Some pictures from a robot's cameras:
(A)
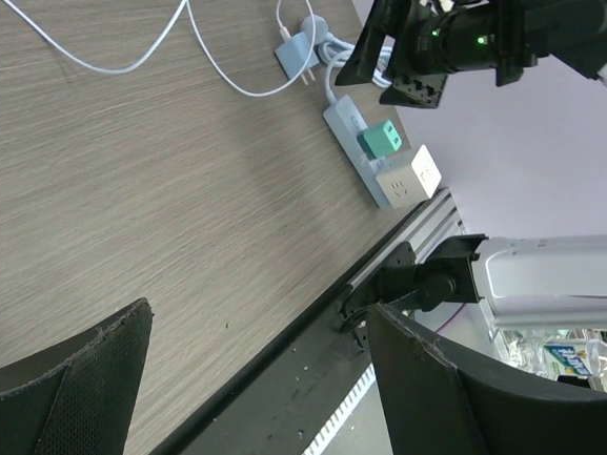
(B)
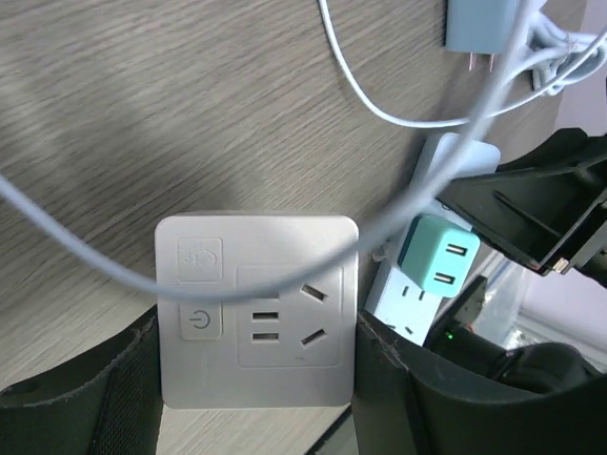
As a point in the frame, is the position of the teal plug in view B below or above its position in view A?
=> below
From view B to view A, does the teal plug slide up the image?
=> yes
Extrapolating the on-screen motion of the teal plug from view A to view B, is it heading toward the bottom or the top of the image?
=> the bottom
